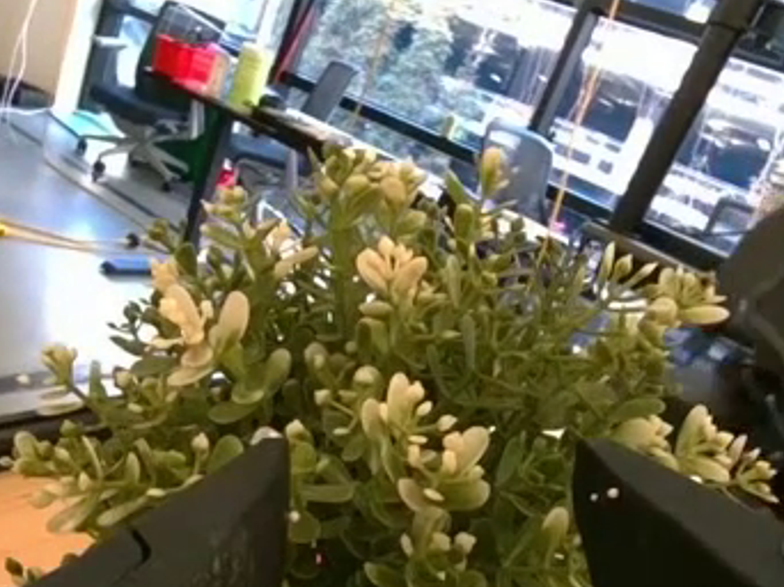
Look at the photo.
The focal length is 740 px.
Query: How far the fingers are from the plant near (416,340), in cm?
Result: 3.7 cm
